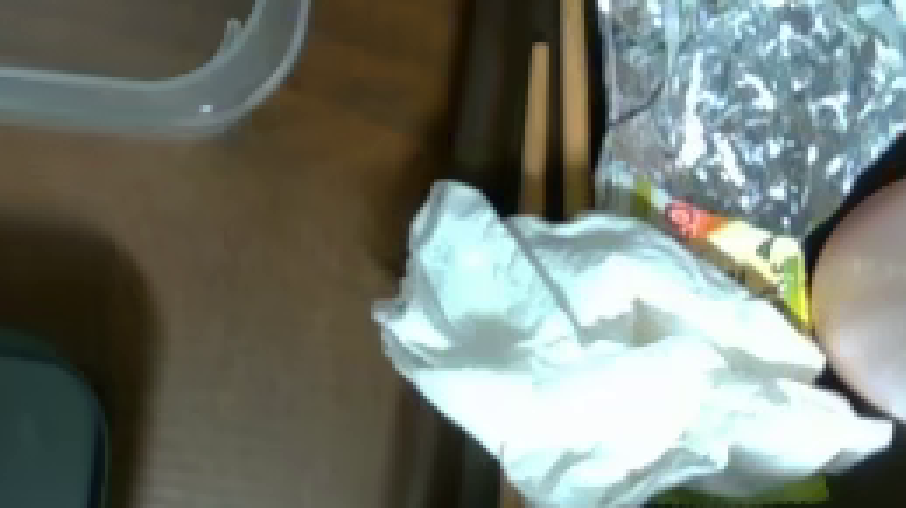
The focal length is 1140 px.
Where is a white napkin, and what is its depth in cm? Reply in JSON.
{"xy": [603, 359], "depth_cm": 24.5}
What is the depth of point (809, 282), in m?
0.275
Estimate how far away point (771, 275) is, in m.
0.266
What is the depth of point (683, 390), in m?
0.248
